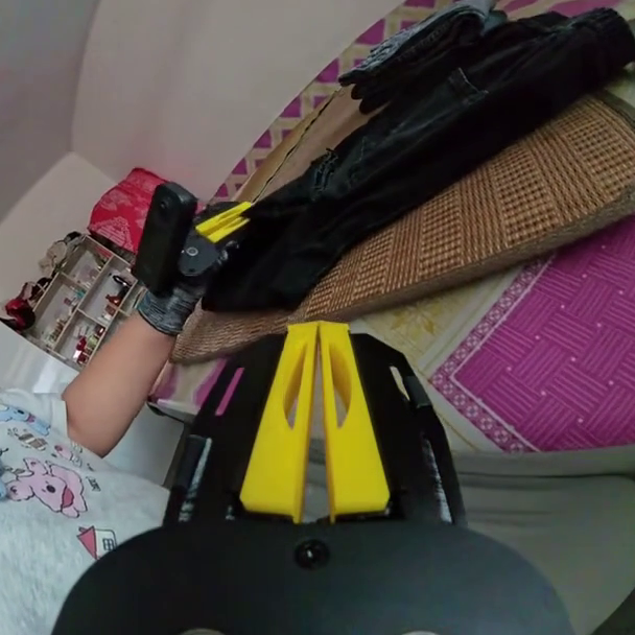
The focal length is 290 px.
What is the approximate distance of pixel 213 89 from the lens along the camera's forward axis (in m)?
2.142

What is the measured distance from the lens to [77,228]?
2778mm

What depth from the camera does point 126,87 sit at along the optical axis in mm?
2135

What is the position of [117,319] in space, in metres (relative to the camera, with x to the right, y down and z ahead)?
(-2.287, 0.009, 2.919)

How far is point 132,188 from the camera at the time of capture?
2959 millimetres

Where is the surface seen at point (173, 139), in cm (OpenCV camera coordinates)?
(-157.4, -196.9, 268.4)

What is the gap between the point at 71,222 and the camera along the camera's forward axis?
9.004 feet

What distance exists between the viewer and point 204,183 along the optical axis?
3.150 m

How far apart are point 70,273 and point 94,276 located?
0.995 ft

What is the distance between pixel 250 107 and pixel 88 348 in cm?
298.1

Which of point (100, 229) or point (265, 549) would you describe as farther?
point (100, 229)

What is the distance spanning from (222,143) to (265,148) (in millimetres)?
506

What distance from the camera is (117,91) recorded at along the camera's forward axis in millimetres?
2171

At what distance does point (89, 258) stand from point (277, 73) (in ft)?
9.452

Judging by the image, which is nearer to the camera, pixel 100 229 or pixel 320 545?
pixel 320 545

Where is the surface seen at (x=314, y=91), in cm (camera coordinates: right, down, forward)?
(-1.5, -182.9, 198.7)

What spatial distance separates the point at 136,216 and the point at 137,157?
2.750ft

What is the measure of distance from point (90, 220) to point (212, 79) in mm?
2053

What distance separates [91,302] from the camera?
2.780m

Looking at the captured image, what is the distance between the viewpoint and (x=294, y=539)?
47 mm
